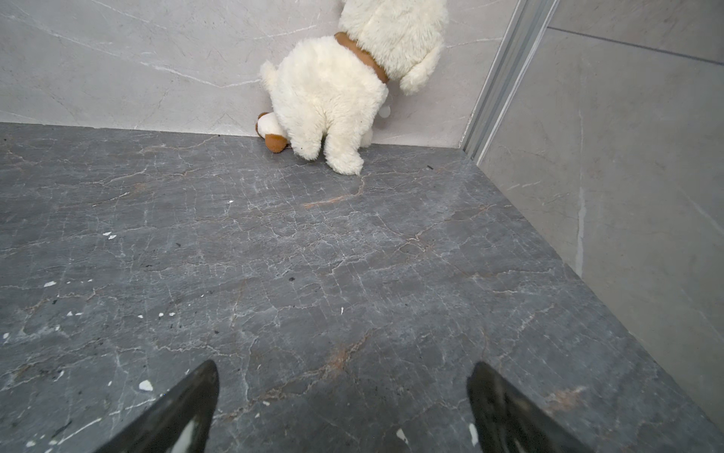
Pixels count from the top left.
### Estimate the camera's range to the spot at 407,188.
Looks like 0.339 m.

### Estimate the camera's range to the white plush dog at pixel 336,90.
Looks like 0.292 m.

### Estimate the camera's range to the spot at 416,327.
Looks like 0.203 m.

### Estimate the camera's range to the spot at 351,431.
Looks like 0.151 m.

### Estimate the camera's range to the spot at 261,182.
Looks like 0.308 m.

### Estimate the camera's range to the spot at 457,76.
Looks like 0.399 m.

